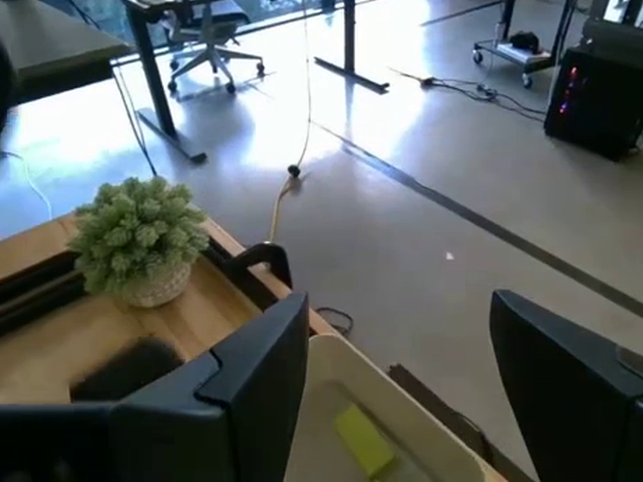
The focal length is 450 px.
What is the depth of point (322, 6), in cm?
426.0
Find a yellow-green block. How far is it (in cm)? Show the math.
Location: (371, 449)
Endpoints: (349, 450), (378, 431)
Apparent size = sqrt((378 - 349)^2 + (450 - 431)^2) = 35 px
Physical size: about 3.2 cm
Distance = focal length * physical size / apparent size = 450 * 3.2 / 35 = 41.1 cm
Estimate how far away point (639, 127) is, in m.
2.529
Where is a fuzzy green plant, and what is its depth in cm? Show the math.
Location: (140, 238)
Endpoints: (116, 186), (156, 275)
Apparent size = sqrt((156 - 116)^2 + (275 - 186)^2) = 98 px
Physical size: about 11.0 cm
Distance = focal length * physical size / apparent size = 450 * 11.0 / 98 = 50.5 cm
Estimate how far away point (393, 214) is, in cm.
213.5
